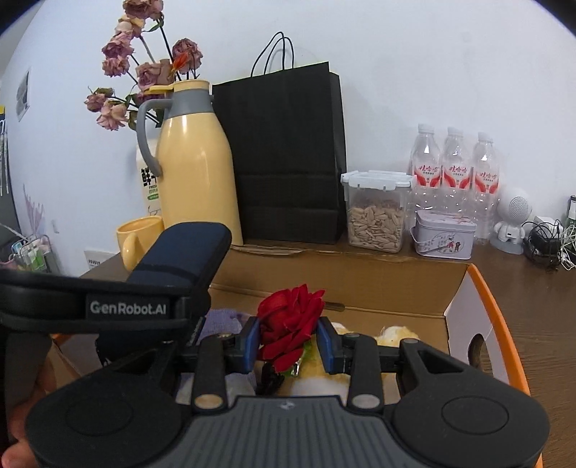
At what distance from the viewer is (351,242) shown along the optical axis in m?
0.467

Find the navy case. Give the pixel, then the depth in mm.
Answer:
[180,256], 182 mm

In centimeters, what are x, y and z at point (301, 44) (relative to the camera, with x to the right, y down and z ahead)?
(2.8, -46.4, 43.7)

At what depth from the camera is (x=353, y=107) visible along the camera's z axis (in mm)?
470

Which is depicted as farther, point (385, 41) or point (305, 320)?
point (385, 41)

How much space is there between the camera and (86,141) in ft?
2.534

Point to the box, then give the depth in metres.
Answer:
[493, 306], 0.160 metres

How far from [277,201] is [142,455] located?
1.594 feet

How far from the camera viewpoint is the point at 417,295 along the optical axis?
0.861 feet

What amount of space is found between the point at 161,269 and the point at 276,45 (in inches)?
21.97

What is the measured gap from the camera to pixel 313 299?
0.144 m

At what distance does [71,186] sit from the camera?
91.6 centimetres

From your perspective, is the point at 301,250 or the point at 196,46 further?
the point at 196,46

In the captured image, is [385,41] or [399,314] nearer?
[399,314]

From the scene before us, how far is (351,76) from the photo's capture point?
0.441 metres

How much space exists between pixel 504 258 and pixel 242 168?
54.1 centimetres

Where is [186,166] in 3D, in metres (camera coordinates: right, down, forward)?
(-0.158, -0.145, 0.375)

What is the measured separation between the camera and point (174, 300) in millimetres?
114

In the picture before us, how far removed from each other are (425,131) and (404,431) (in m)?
0.524
